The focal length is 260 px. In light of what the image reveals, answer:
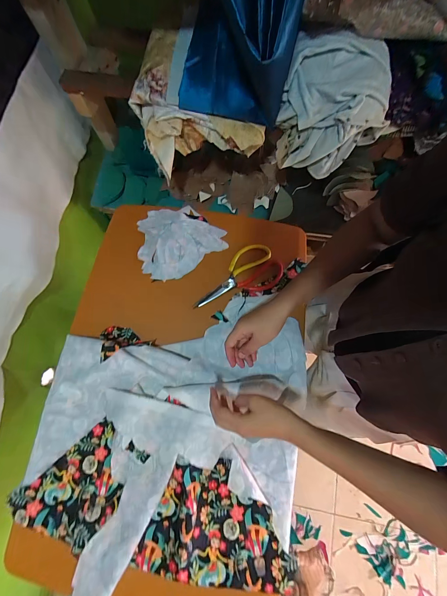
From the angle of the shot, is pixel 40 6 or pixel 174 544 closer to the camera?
pixel 174 544

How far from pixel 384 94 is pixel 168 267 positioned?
1.622ft

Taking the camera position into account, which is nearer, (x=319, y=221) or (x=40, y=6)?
(x=40, y=6)

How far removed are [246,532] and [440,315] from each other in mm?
467

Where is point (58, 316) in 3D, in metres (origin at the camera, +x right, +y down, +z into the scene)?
(-0.508, 0.056, 0.801)

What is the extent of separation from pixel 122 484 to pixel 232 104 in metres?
0.709

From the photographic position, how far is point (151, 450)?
0.467m

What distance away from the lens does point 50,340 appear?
79.1 cm

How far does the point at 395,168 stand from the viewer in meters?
0.690

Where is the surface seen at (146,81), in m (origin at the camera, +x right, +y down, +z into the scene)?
(-0.133, -0.377, 0.454)

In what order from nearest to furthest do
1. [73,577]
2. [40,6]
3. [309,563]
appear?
[73,577]
[40,6]
[309,563]

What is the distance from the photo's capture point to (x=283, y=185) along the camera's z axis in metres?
0.708

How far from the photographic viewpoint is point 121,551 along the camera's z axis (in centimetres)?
42.7

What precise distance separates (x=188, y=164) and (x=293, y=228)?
354 millimetres

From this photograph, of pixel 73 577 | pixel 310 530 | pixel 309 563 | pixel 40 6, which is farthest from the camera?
pixel 310 530

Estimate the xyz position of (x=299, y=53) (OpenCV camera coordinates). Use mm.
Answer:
(121, -391, 415)

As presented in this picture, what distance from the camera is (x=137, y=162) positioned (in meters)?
0.756

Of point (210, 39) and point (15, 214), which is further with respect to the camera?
point (15, 214)

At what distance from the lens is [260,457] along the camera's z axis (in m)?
0.478

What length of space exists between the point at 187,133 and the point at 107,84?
208mm

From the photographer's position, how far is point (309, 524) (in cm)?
102.8

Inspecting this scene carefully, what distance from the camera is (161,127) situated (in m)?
0.496

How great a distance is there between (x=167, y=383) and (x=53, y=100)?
705 mm
